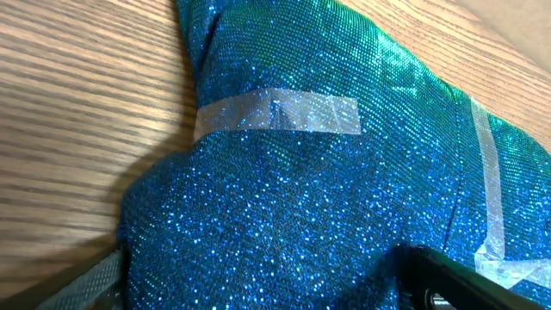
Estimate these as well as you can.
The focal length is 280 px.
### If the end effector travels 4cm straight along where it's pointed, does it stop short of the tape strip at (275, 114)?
no

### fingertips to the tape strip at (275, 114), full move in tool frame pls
right 0.1cm / up 4.2cm / forward 2.3cm

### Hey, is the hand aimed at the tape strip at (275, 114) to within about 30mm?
no

